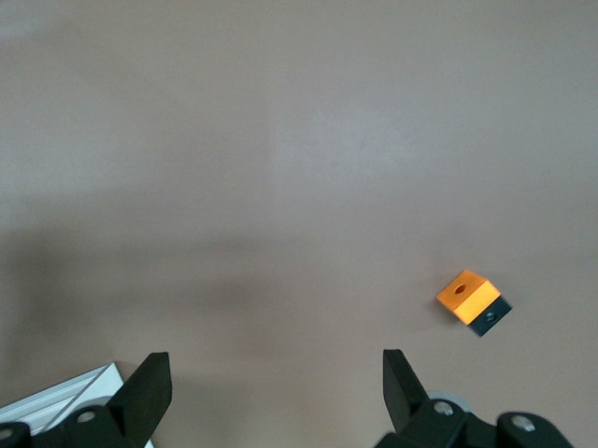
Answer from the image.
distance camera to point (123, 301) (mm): 632
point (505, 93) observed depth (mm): 601
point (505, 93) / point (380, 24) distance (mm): 239
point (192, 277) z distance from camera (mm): 629
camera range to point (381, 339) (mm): 649
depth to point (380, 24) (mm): 585
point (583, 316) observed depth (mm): 650
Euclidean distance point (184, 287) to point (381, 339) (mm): 362
